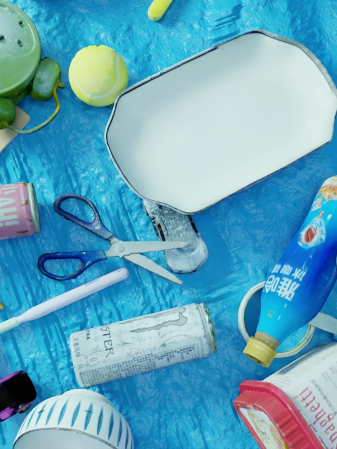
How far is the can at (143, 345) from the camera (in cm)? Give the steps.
Opposite edges: (71, 362), (212, 326)
True span ~ 15.2 cm
Span in the image = sqrt((212 - 71)**2 + (362 - 326)**2) = 146 px
Focal length ~ 570 px
Distance = focal length * true span / span in the image = 570 * 15.2 / 146 = 59.3 cm
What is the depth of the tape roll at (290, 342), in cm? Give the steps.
Opposite edges: (242, 298), (299, 351)
True span ~ 8.7 cm
Span in the image = sqrt((299 - 242)**2 + (351 - 298)**2) = 78 px
Distance = focal length * true span / span in the image = 570 * 8.7 / 78 = 63.6 cm
